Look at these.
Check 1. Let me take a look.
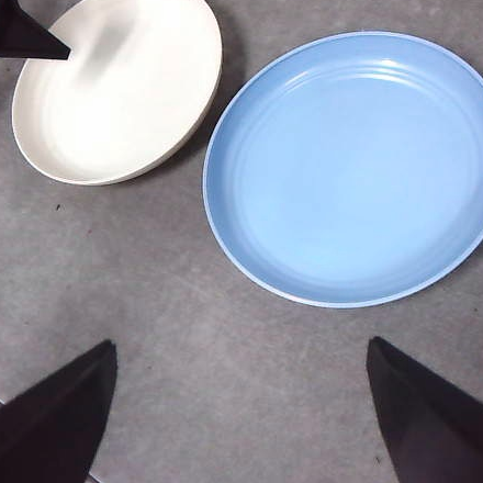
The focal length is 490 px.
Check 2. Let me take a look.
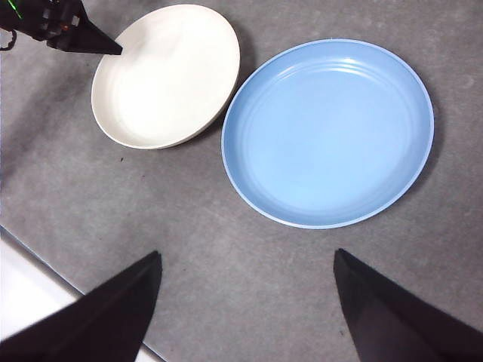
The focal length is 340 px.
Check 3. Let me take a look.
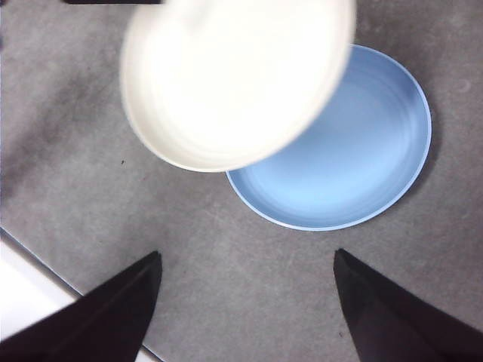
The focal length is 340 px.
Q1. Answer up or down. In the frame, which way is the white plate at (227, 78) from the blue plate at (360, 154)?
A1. up

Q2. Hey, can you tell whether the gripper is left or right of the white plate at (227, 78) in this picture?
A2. right

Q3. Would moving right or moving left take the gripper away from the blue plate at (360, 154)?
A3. left

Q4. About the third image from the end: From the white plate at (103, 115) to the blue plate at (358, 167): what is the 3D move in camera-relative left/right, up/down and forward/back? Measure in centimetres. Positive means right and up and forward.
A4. [20.3, -5.9, -9.2]

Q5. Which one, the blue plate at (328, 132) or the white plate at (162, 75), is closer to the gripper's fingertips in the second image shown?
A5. blue plate

